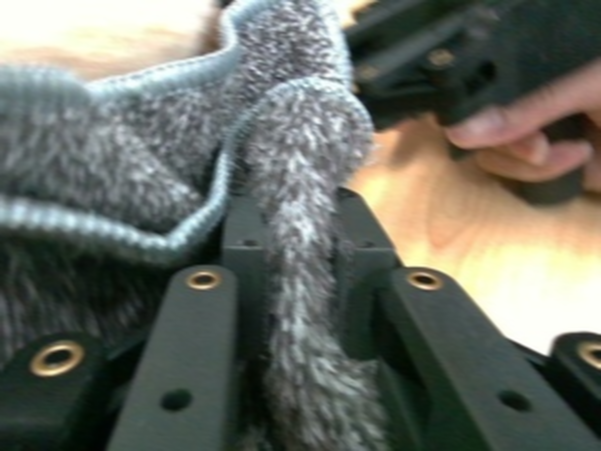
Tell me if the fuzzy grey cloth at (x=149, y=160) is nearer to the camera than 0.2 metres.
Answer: Yes.
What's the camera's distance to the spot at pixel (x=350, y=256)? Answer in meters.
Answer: 0.084 metres.
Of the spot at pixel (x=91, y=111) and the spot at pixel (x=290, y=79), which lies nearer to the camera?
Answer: The spot at pixel (x=91, y=111).
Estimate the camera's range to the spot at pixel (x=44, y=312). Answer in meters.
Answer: 0.074 metres.
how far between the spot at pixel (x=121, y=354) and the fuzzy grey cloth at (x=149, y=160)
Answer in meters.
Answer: 0.040 metres.
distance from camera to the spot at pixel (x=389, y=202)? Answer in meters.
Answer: 0.197 metres.
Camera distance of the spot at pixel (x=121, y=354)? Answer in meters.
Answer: 0.066 metres.
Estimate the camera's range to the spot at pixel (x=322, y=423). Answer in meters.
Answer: 0.074 metres.
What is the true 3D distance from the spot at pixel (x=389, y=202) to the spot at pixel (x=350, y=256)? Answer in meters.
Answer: 0.119 metres.
